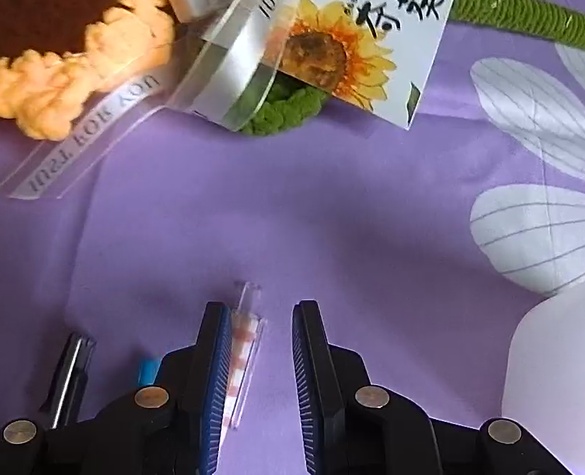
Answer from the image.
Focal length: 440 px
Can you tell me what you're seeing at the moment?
I see a purple cloth with pale leaf or petal shapes, with a pink and white pen between my black gripper fingers, a wrapped crocheted flower with a sunflower card at the top, and part of a white object on the right.
If you stretched a string from the checked pen at (243, 355) straight to the spot at (418, 304), how long would it be, in centimeters? Tell me briefly.
That's roughly 6.6 cm.
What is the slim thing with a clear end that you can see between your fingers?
A pen.
Depth to the checked pen at (243, 355), please. (in centimeters) Tell me briefly.
Roughly 14.4 cm.
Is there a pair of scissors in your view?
No, I don't see any scissors.
